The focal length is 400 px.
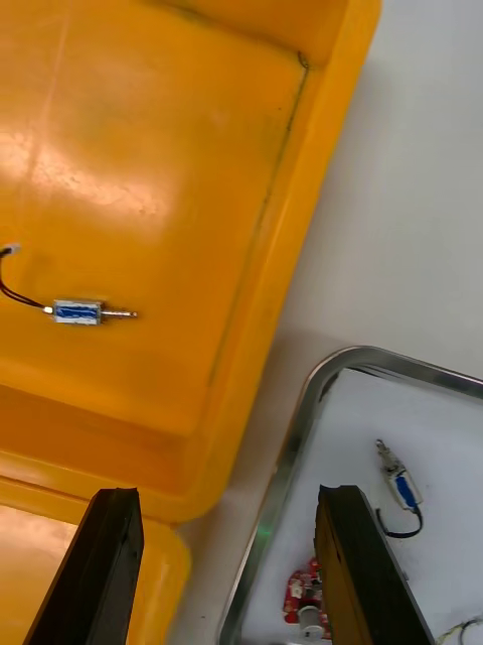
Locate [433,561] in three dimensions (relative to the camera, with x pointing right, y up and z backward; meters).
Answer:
(0.155, -0.192, -0.301)

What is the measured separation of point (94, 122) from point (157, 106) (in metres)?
0.042

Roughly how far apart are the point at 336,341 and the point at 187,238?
0.126 m

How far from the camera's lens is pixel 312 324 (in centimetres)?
27.8

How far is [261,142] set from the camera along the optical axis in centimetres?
25.9

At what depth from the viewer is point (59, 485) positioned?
216 millimetres

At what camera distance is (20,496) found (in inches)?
8.49

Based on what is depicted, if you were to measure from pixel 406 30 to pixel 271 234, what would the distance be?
0.574ft

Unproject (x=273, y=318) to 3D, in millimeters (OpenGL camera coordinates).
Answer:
(22, -3, -207)

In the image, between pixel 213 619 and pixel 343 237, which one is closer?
pixel 343 237

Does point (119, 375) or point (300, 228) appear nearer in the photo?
point (300, 228)

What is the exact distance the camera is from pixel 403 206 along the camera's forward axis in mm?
269

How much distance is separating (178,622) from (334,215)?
327 mm

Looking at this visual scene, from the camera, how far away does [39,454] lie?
21.9 centimetres

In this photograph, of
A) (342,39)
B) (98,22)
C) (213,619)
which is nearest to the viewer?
(342,39)

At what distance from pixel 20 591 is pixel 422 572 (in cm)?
30.6

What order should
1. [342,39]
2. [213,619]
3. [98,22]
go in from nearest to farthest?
[342,39], [98,22], [213,619]

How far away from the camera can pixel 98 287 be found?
0.267 m

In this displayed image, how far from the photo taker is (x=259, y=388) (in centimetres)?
28.2

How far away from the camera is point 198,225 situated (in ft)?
0.868

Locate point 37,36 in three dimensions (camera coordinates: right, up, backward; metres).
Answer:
(-0.122, 0.173, -0.246)

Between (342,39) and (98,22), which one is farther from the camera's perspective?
(98,22)

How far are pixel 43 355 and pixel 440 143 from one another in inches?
12.07
